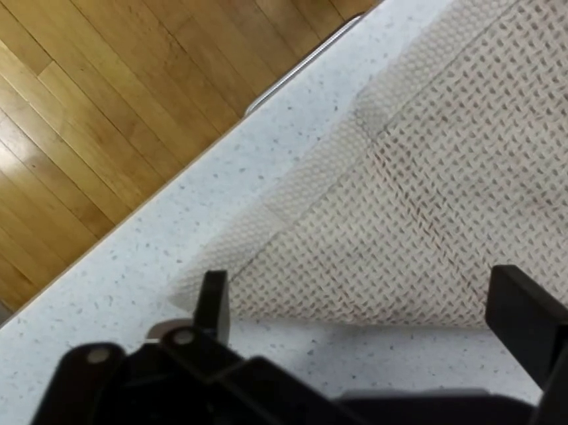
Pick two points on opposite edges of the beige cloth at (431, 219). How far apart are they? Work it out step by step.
Physical size ~ 12.8 cm
Edge pixels: (431, 27), (431, 324)
Apparent size = 324 - 27 = 297 px
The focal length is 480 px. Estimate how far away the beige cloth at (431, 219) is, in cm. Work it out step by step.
Distance = focal length * physical size / apparent size = 480 * 12.8 / 297 = 20.7 cm
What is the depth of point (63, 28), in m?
1.020
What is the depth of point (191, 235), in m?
0.228
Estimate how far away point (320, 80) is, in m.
0.198
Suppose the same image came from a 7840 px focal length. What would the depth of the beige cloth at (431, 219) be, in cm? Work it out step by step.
Distance = focal length * physical size / apparent size = 7840 * 12.8 / 297 = 337.9 cm
